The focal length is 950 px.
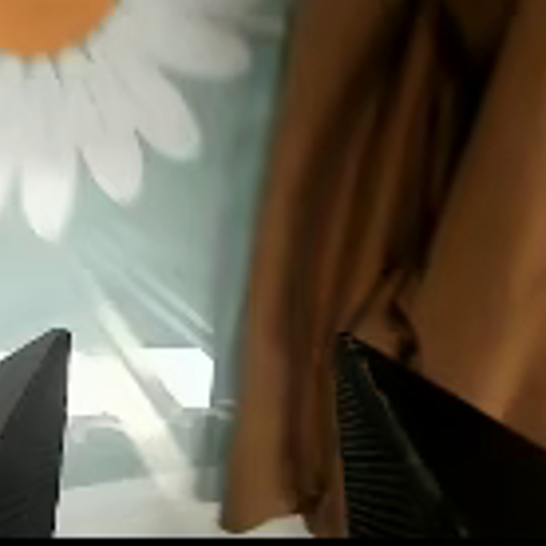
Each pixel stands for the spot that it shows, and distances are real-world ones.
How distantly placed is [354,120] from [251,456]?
106mm

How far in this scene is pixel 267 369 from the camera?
0.279 metres

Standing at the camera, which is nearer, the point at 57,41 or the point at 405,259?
the point at 57,41

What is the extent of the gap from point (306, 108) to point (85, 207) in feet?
0.215

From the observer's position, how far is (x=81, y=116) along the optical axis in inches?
8.36

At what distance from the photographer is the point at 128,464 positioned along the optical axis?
0.863ft

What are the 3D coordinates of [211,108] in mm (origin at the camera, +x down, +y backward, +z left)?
(-41, -234, 15)

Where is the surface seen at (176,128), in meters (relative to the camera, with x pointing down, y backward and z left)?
(-0.035, -0.229, 0.024)

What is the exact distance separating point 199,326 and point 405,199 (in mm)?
71

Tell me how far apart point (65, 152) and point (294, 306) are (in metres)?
0.089

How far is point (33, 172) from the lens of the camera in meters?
0.210

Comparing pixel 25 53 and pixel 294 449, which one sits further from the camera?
pixel 294 449

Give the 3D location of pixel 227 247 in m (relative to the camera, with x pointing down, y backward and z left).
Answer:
(-0.007, -0.254, 0.012)

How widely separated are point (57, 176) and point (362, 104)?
0.090m

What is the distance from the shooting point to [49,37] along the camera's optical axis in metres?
0.201

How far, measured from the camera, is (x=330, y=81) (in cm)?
24.9

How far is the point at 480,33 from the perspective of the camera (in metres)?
0.258

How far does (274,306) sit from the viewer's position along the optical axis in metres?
0.271

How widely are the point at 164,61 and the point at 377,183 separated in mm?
79

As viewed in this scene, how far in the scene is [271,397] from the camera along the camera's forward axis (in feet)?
0.933
